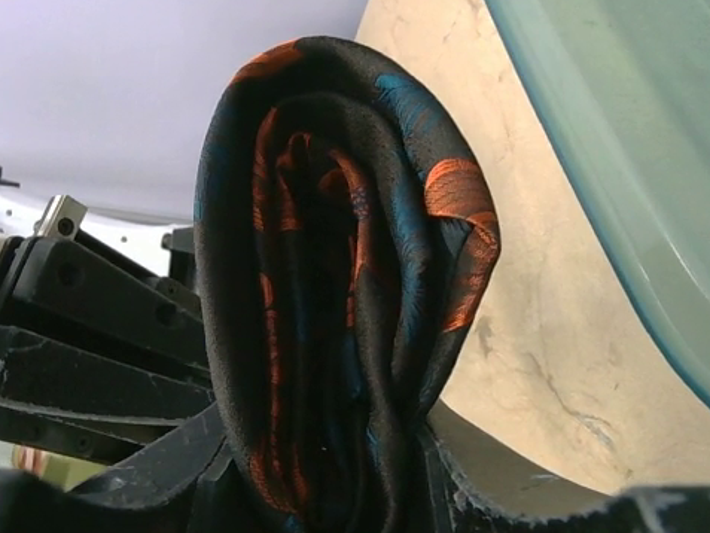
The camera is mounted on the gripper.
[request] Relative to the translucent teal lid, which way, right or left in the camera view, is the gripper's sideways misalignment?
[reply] left
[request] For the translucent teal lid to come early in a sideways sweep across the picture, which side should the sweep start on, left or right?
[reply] right
